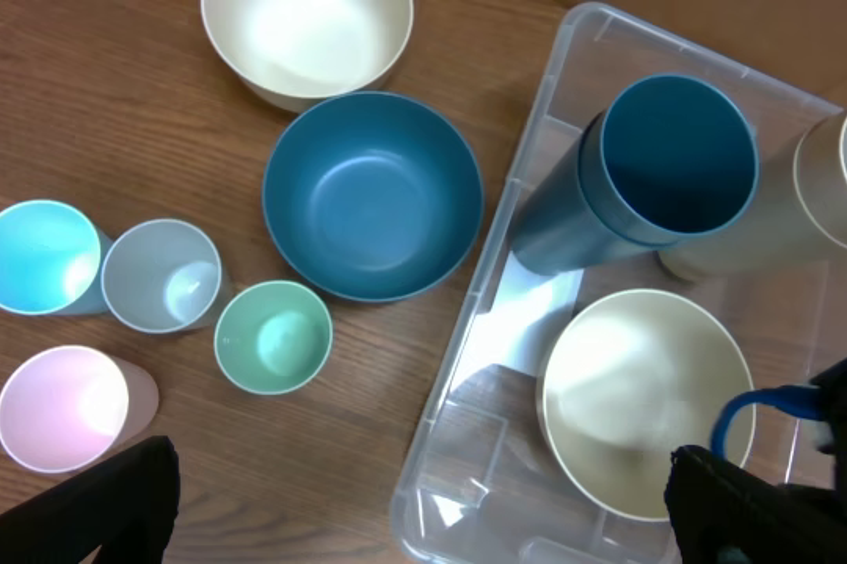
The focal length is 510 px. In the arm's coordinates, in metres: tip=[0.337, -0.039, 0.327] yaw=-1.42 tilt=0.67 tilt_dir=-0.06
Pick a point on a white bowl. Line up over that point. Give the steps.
White bowl: at (643, 376)
Spot straight below the gripper: (361, 401)
Gap right in the picture ≈ 0.248 m
Gap up in the picture ≈ 0.022 m
Picture right, in the arm's axes = (cos(yaw), sin(yaw)) = (cos(-1.42), sin(-1.42)) = (0.150, -0.989)
Picture up, in the arm's axes = (-sin(yaw), cos(yaw)) = (0.989, 0.150)
Move = gap right × picture right + gap up × picture up = 0.248 × (0.150, -0.989) + 0.022 × (0.989, 0.150) = (0.059, -0.242) m
Goal = tip + move = (0.337, -0.039) + (0.059, -0.242) = (0.396, -0.281) m
Distance to move = √(0.059² + (-0.242)²) = 0.249 m
Lined up already (within 0.02 m)? 0.249 ≥ 0.02, so no
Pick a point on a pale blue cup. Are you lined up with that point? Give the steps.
Pale blue cup: at (41, 248)
Spot straight below the gripper: (361, 401)
Gap right in the picture ≈ -0.238 m
Gap up in the picture ≈ 0.111 m
Picture right, in the arm's axes = (cos(yaw), sin(yaw)) = (cos(-1.42), sin(-1.42)) = (0.150, -0.989)
Picture up, in the arm's axes = (-sin(yaw), cos(yaw)) = (0.989, 0.150)
Move = gap right × picture right + gap up × picture up = -0.238 × (0.150, -0.989) + 0.111 × (0.989, 0.150) = (0.074, 0.252) m
Goal = tip + move = (0.337, -0.039) + (0.074, 0.252) = (0.411, 0.213) m
Distance to move = √(0.074² + 0.252²) = 0.263 m
Lined up (within 0.02 m)? 0.263 ≥ 0.02, so no
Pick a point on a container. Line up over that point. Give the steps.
Container: at (491, 506)
Spot straight below the gripper: (361, 401)
Gap right in the picture ≈ 0.109 m
Gap up in the picture ≈ -0.085 m
Picture right, in the arm's axes = (cos(yaw), sin(yaw)) = (cos(-1.42), sin(-1.42)) = (0.150, -0.989)
Picture up, in the arm's axes = (-sin(yaw), cos(yaw)) = (0.989, 0.150)
Move = gap right × picture right + gap up × picture up = 0.109 × (0.150, -0.989) + (-0.085) × (0.989, 0.150) = (-0.068, -0.121) m
Goal = tip + move = (0.337, -0.039) + (-0.068, -0.121) = (0.269, -0.160) m
Distance to move = √((-0.068)² + (-0.121)²) = 0.139 m
Lined up already (within 0.02 m)? 0.139 ≥ 0.02, so no
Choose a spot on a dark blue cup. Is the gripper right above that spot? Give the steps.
Dark blue cup: at (648, 187)
Spot straight below the gripper: (361, 401)
Gap right in the picture ≈ 0.182 m
Gap up in the picture ≈ 0.145 m
Picture right, in the arm's axes = (cos(yaw), sin(yaw)) = (cos(-1.42), sin(-1.42)) = (0.150, -0.989)
Picture up, in the arm's axes = (-sin(yaw), cos(yaw)) = (0.989, 0.150)
Move = gap right × picture right + gap up × picture up = 0.182 × (0.150, -0.989) + 0.145 × (0.989, 0.150) = (0.171, -0.158) m
Goal = tip + move = (0.337, -0.039) + (0.171, -0.158) = (0.508, -0.197) m
Distance to move = √(0.171² + (-0.158)²) = 0.233 m
Lined up (within 0.02 m)? 0.233 ≥ 0.02, so no
